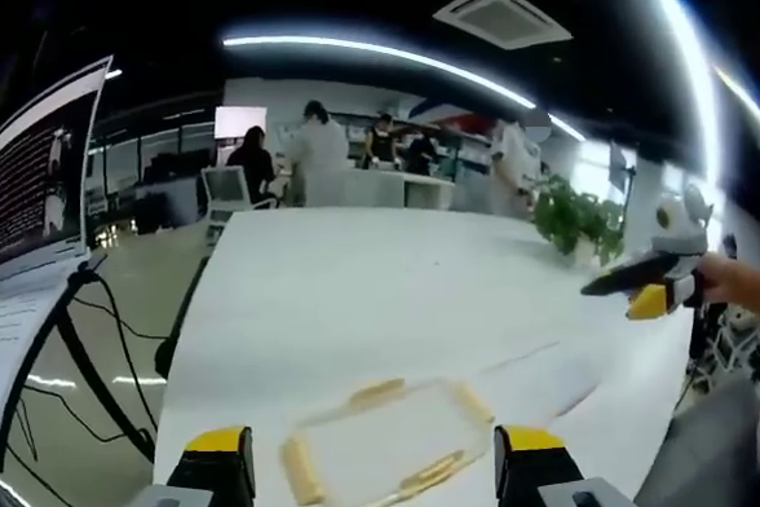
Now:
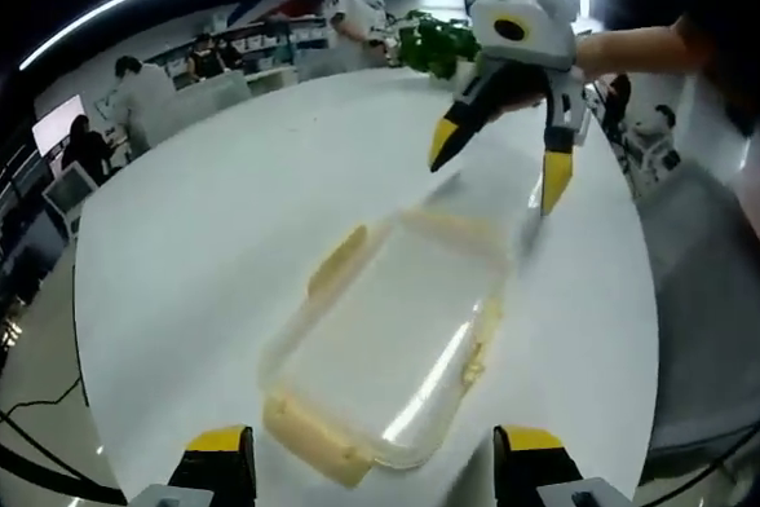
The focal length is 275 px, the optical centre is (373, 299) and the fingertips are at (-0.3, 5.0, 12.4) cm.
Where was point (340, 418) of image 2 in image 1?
[322, 470]
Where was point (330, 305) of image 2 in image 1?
[357, 413]
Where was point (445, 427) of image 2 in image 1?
out of view
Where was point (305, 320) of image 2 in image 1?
[338, 412]
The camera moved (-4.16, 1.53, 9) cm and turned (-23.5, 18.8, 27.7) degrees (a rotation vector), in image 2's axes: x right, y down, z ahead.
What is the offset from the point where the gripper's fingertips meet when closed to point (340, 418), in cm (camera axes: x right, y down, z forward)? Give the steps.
Match in image 1: (322, 470)
Lens distortion: too large to triangulate
Estimated depth ≈ 13.5 cm
Right of the camera ≈ -1.7 cm
Down from the camera ≈ 6.3 cm
From the fingertips = (right, down, depth) − fingertips = (-1.7, 6.3, 13.5) − (-0.3, 5.0, 12.4) = (-1.4, 1.3, 1.1) cm
Is that point where the fingertips would close? maybe
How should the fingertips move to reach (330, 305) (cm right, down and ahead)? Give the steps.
Match in image 1: (357, 413)
Lens distortion: too large to triangulate
Estimated depth ≈ 17.8 cm
Right of the camera = (x − centre x) × depth / focal length = (330 − 373) × 17.8 / 275 = -2.8 cm
Down from the camera = (y − centre y) × depth / focal length = (305 − 299) × 17.8 / 275 = 0.4 cm
From the fingertips = (right, down, depth) − fingertips = (-2.8, 0.4, 17.8) − (-0.3, 5.0, 12.4) = (-2.5, -4.6, 5.4) cm
Is that point where the fingertips would close? no
